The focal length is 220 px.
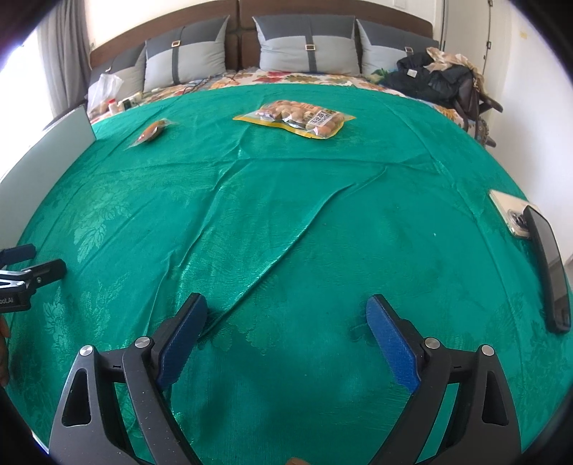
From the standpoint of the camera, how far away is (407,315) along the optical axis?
10.8 cm

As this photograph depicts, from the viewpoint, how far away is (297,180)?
18.4 cm

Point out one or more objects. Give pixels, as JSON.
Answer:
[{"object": "phone", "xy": [510, 214]}]

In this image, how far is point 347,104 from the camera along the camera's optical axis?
1.108ft

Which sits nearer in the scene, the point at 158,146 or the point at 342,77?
the point at 158,146

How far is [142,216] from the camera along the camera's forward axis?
16.4 cm

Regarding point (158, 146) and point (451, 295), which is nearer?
point (451, 295)

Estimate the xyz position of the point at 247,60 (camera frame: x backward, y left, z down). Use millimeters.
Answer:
(-998, 214, -1055)

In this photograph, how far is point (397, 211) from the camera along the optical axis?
6.32 inches

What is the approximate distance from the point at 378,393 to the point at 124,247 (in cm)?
19.7

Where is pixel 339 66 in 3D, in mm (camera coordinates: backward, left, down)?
(-897, -303, -918)

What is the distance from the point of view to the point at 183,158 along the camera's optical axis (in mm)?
220

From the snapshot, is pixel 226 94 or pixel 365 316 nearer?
pixel 365 316

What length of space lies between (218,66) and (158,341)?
1.348 m

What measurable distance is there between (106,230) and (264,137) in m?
0.196

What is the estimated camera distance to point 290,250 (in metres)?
0.139

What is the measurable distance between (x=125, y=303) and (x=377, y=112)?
0.429m

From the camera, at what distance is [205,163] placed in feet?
0.686
